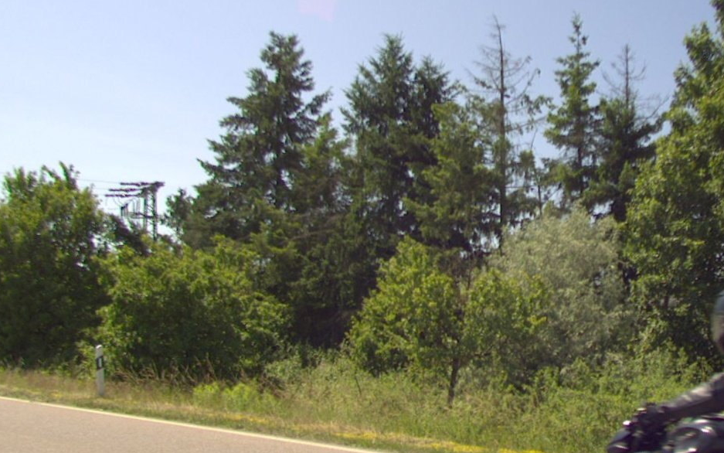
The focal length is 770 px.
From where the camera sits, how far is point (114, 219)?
124 feet

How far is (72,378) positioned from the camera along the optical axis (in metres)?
25.5

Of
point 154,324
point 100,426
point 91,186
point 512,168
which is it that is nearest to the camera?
point 100,426

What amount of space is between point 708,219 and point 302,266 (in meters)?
19.4

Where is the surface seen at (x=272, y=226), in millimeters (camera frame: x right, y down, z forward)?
(-4064, 57, 36949)

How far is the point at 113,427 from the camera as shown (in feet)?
39.4

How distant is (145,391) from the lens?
2176cm

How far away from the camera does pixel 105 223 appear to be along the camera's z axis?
3178cm

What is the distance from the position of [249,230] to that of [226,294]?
416 inches

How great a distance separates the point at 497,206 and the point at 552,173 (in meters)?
2.54

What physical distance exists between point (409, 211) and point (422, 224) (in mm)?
827

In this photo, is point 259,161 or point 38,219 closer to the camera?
point 38,219

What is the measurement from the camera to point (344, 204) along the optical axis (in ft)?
113

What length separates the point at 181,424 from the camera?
39.5ft

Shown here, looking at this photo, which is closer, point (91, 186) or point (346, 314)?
point (346, 314)

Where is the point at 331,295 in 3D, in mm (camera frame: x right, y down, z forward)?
(-1089, 2482, 28531)

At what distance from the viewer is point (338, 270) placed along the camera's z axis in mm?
30285

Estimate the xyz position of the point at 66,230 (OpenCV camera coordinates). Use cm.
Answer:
(-1058, 24, 2977)

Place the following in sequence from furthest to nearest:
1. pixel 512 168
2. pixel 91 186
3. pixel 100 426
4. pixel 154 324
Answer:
pixel 91 186
pixel 512 168
pixel 154 324
pixel 100 426

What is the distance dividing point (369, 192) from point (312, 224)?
4180mm

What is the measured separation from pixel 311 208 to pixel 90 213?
26.7 ft

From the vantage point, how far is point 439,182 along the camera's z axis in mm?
23834

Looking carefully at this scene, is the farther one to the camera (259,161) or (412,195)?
(259,161)
